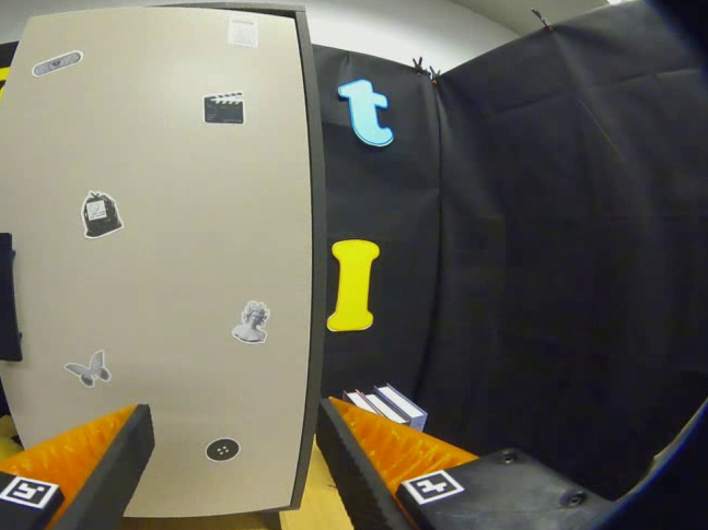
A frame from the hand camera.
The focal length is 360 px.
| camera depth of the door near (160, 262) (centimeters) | 10.6 |
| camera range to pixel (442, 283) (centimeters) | 42.6 |
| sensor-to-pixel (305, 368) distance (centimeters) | 13.6 |
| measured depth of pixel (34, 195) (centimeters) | 8.0 |
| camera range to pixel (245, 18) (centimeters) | 11.5 |
